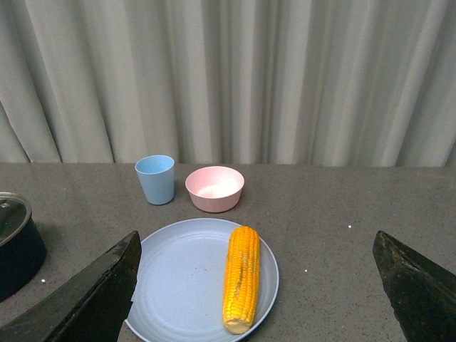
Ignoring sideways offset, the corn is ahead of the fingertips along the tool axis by 164 millimetres.
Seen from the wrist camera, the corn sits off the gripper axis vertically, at 236 millimetres down.
